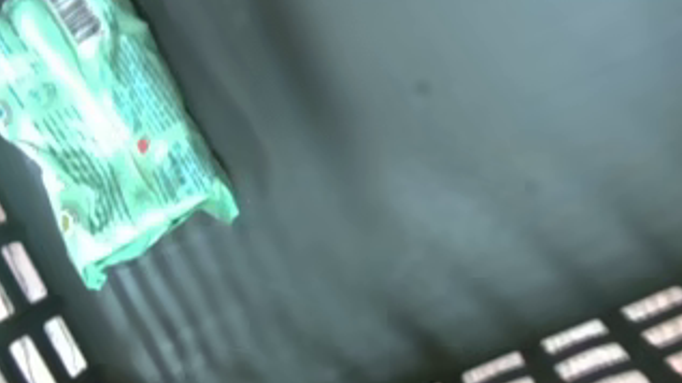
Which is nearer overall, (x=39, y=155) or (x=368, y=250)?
(x=39, y=155)

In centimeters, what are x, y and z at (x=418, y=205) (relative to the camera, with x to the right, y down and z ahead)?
(3.4, 0.6, 30.4)

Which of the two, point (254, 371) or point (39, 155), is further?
point (254, 371)

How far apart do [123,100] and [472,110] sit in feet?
0.464

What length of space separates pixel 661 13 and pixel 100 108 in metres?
0.231

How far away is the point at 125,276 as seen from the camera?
0.317 metres

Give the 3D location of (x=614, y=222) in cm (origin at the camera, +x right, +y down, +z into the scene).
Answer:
(11.9, 1.4, 29.5)

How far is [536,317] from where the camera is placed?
30.3cm

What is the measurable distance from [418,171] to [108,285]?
0.147 m

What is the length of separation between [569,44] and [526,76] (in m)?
0.022

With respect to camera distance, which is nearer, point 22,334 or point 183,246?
point 22,334

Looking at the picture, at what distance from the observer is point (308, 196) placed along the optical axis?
30.8cm

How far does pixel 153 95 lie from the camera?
0.283 m

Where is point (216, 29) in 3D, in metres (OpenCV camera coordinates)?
(-0.051, -0.067, 0.301)

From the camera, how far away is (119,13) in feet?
0.934

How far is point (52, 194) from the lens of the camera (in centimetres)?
28.3

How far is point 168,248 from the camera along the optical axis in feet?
1.034

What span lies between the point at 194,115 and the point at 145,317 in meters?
0.094

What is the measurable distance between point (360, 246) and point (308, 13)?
10.0cm

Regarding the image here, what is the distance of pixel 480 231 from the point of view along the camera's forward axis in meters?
0.302

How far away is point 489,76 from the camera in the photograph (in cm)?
29.4
